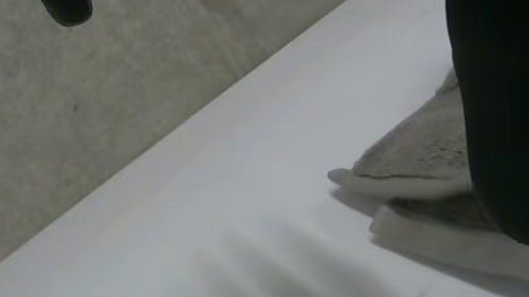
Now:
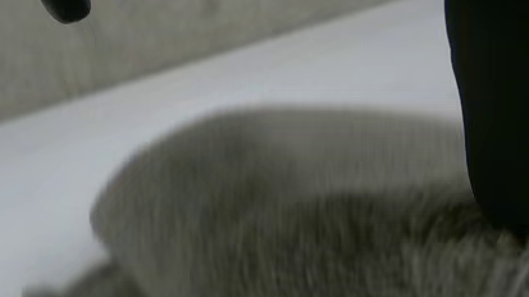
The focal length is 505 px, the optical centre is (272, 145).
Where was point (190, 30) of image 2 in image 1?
out of view
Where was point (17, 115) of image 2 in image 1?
[202, 106]
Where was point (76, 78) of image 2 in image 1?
[237, 61]
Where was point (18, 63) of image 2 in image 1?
[191, 62]
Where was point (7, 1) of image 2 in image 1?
[169, 14]
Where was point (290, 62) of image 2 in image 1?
out of view
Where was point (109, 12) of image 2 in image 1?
out of view
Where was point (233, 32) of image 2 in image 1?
out of view
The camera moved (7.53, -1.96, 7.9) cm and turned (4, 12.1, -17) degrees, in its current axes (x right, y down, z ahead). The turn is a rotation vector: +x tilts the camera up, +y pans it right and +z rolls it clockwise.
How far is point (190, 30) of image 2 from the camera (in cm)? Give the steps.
Same point in image 1: out of view, so can't triangulate
Depth ≈ 69.9 cm
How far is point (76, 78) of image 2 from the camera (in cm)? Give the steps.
Same point in image 1: (237, 61)
Lens distortion: small
Corrected for the turn = (237, 61) rotated by (-4, -12.1, 17) degrees = (151, 72)
Shift in x = 151 − 76 = 75 px
Pixels from centre = 151 − 272 = -121 px
Depth = (focal length × move right − pixels from centre × move ahead) ÷ shift = (505 × 7.53 − (-121) × 7.9) ÷ 75 = (3802.65 − (-955.9)) ÷ 75 = 4758.55 ÷ 75 = 63.4 cm
